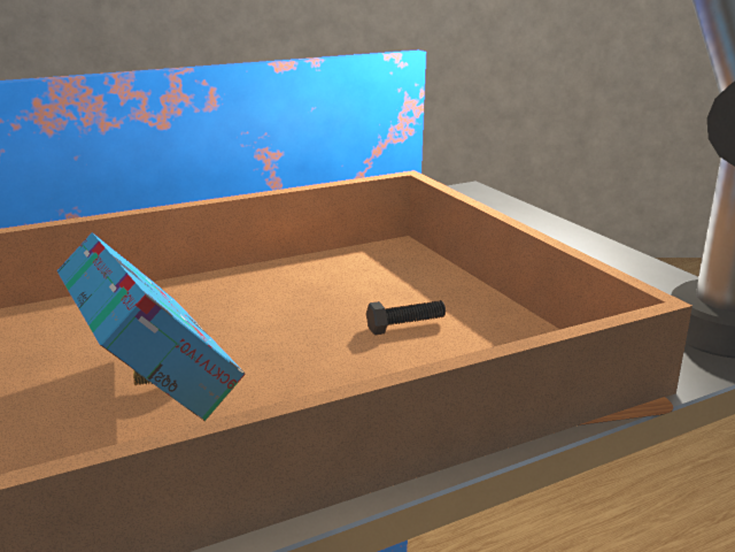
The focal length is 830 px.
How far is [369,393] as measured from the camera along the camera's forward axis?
0.494 m

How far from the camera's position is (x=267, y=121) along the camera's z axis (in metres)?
1.146

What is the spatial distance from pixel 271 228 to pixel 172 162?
1.001 ft

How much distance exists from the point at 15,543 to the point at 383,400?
0.214m

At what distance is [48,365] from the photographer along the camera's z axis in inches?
26.13

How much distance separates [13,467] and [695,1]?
23.74 inches

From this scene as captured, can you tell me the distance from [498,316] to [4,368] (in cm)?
42.3

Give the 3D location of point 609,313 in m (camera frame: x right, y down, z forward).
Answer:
(0.197, 0.030, 0.672)

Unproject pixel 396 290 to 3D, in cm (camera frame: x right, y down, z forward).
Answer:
(2.9, 1.4, 80.6)

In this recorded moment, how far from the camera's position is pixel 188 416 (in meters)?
0.597

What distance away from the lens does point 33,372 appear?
0.653 metres

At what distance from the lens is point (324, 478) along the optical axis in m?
0.502

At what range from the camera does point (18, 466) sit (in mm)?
540

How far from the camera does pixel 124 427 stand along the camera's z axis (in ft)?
1.914

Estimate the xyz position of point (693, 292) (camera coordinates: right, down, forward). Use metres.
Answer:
(0.287, 0.015, 0.730)

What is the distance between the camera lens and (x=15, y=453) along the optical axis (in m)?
0.553

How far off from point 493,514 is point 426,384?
1385 mm

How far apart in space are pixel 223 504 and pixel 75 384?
22.2 centimetres
